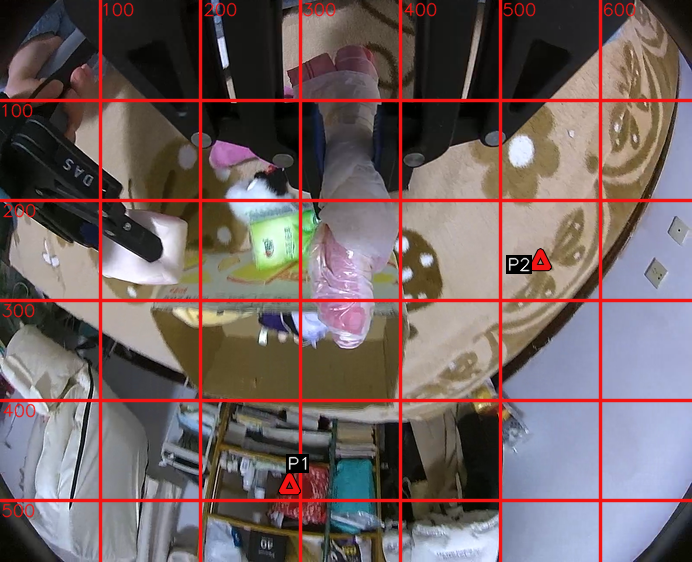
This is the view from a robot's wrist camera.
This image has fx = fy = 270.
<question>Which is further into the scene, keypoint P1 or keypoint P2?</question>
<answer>keypoint P1</answer>
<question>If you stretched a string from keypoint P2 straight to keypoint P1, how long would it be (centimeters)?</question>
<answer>108.7 cm</answer>
